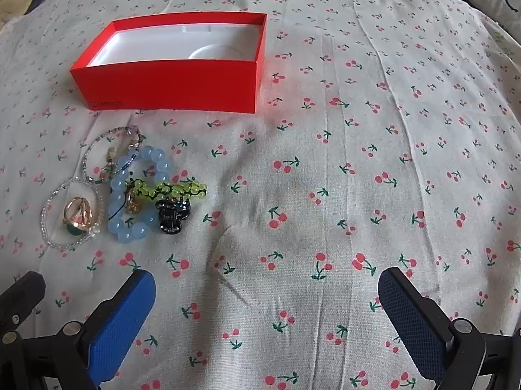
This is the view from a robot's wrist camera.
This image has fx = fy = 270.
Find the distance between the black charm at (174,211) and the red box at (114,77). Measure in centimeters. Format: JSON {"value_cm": 13.6}
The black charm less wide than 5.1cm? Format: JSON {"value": true}
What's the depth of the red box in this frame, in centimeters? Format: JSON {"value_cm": 18.6}
